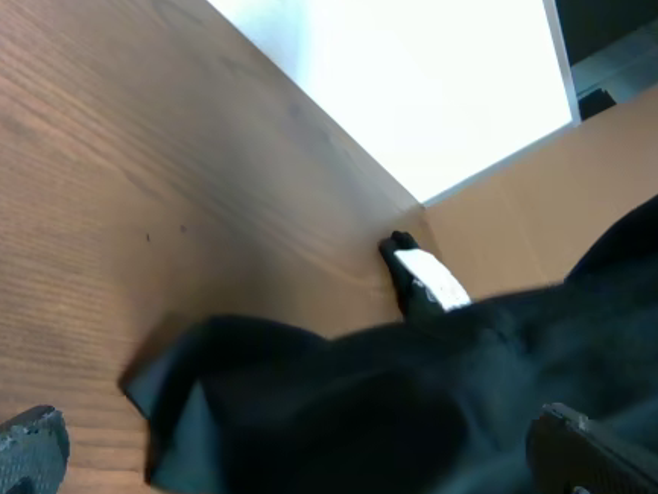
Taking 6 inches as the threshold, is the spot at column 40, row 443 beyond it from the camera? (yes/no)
No.
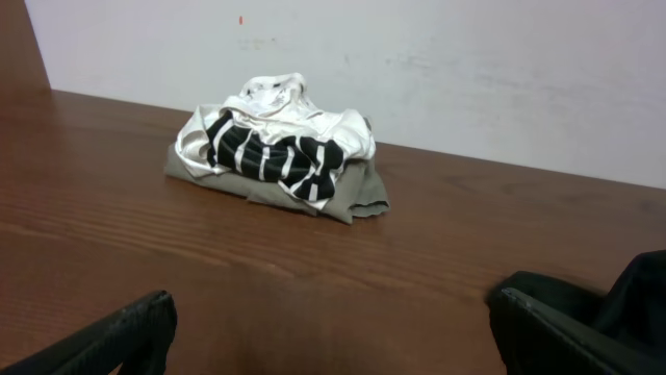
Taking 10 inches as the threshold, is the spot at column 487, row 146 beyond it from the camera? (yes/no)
Yes.
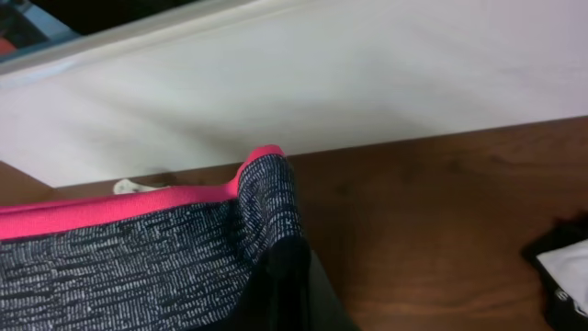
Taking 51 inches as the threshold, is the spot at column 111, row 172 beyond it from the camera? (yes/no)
No.
